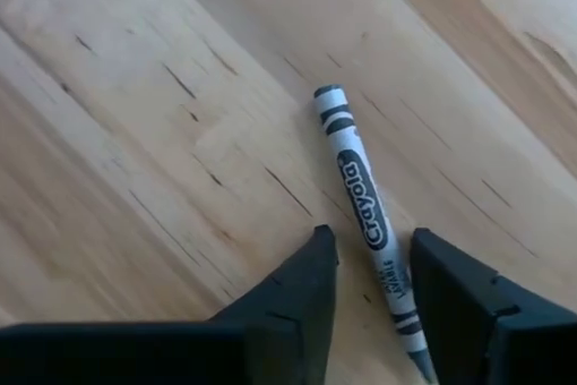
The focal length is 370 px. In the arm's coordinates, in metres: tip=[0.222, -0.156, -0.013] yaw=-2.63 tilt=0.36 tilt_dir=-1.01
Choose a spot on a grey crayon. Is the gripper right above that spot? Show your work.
Grey crayon: pixel (363, 216)
Where the gripper would land: (377, 244)
Error right in the image ≈ -0.004 m
Error up in the image ≈ 0.009 m
Image right, in the arm's axes = (cos(yaw), sin(yaw)) = (cos(-2.63), sin(-2.63)) = (-0.872, -0.490)
Image up, in the arm's axes = (-sin(yaw), cos(yaw)) = (0.490, -0.872)
Move = error right × image right + error up × image up = -0.004 × (-0.872, -0.490) + 0.009 × (0.490, -0.872) = (0.008, -0.006) m
New position = tip + move = (0.222, -0.156) + (0.008, -0.006) = (0.230, -0.162) m
Length of the move = √(0.008² + (-0.006)²) = 0.010 m
Lined up (within 0.02 m)? 0.010 < 0.02, so yes
